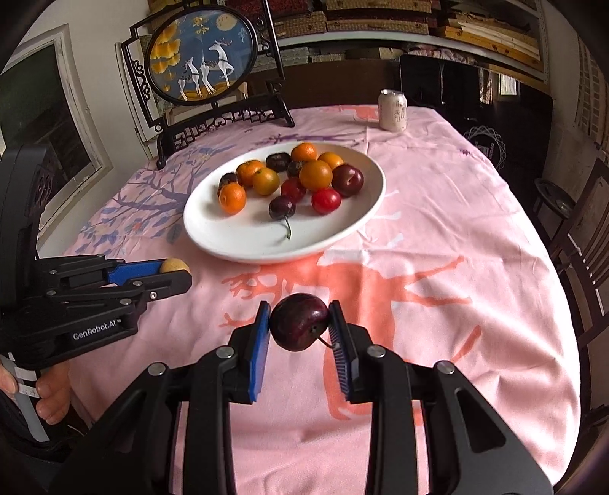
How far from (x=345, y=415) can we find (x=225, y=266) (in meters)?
0.18

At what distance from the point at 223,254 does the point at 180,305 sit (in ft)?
0.25

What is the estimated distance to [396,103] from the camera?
39.3 centimetres

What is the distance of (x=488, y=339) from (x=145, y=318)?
327 mm

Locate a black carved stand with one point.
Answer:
(202, 57)

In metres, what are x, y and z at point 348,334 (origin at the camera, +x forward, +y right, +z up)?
(0.089, 0.019, -0.035)

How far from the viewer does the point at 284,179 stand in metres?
0.33

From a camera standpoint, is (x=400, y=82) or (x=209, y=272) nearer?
(x=209, y=272)

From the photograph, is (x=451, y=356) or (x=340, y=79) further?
(x=340, y=79)

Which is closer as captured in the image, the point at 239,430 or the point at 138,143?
the point at 239,430

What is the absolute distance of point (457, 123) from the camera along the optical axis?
175.4 cm

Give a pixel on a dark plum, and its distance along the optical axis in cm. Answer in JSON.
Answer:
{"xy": [347, 180], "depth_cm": 26.1}

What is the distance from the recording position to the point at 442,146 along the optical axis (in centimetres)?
35.3

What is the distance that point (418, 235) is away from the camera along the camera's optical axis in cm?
22.5

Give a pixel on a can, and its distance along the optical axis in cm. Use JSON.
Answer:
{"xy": [393, 110], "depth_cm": 40.7}

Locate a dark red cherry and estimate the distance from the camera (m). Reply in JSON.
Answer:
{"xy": [299, 322], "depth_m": 0.110}

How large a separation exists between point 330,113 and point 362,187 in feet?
1.43

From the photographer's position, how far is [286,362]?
164 mm

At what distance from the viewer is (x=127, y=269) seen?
145 mm

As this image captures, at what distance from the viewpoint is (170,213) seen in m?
0.34

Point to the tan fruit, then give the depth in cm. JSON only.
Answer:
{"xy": [174, 265], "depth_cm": 16.7}

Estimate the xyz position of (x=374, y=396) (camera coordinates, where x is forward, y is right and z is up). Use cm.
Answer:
(6.2, 2.4, -4.8)
